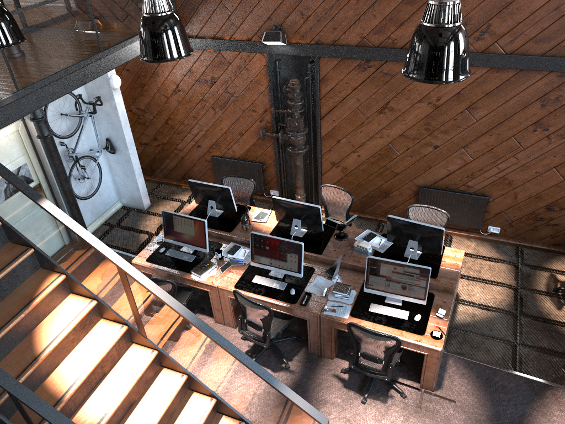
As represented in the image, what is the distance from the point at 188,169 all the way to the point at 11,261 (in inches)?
216

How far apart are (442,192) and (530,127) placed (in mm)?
1521

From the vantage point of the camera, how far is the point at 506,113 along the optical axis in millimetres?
6536

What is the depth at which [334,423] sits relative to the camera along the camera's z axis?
5324mm

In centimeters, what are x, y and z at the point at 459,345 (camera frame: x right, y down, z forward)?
(219, 166, 607)

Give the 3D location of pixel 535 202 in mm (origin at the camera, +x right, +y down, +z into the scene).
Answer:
(3659, -140, 7078)

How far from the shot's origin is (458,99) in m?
6.68

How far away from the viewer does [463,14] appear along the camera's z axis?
19.9ft

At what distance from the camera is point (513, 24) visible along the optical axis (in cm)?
593

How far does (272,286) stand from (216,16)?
4.16 metres

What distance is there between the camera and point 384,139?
743 centimetres

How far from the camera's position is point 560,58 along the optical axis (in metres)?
5.89

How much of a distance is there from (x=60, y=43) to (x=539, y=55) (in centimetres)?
573

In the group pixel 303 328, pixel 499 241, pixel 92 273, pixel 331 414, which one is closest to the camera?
pixel 92 273

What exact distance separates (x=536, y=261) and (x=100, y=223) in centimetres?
714

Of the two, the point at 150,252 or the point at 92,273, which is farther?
the point at 150,252

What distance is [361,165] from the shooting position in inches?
309

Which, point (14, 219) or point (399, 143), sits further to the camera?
point (399, 143)

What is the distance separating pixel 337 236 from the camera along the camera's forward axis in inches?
267

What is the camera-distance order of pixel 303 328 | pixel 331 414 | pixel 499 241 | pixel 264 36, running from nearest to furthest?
pixel 331 414 → pixel 303 328 → pixel 264 36 → pixel 499 241

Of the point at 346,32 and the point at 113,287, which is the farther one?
the point at 346,32

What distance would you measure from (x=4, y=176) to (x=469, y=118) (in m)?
5.69

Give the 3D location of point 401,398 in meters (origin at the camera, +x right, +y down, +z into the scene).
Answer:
(1.34, 2.10, 5.50)
